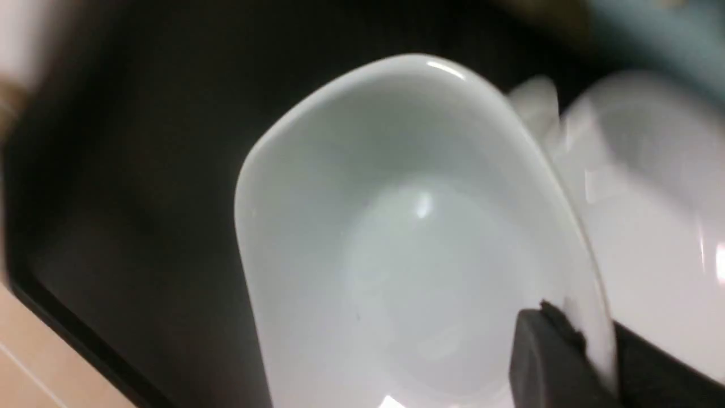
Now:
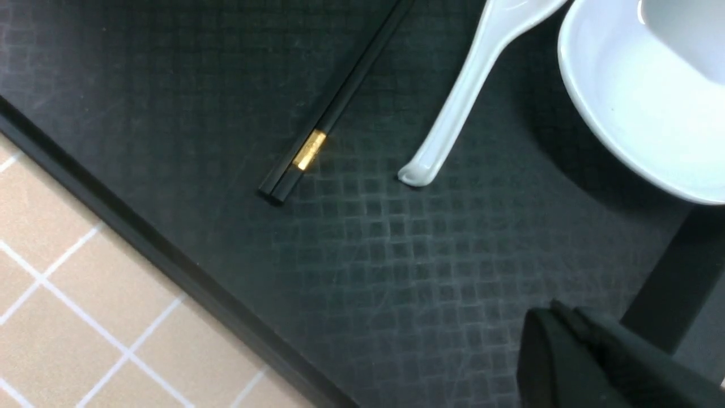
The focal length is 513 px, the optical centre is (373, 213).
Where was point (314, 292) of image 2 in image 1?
out of view
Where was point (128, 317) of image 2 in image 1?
out of view
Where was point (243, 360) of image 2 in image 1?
out of view
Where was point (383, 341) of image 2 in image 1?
out of view
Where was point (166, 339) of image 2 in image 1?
out of view
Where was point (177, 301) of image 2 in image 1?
out of view
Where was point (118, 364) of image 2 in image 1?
out of view
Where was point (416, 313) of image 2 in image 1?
out of view
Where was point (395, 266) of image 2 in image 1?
out of view
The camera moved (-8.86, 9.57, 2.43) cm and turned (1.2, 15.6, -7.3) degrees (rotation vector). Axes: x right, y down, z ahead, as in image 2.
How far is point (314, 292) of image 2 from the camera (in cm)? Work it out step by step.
Same point in image 1: out of view, so can't triangulate
Estimated depth ≈ 23.1 cm
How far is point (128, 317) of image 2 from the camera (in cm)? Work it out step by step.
Same point in image 1: out of view, so can't triangulate
Estimated depth ≈ 21.6 cm
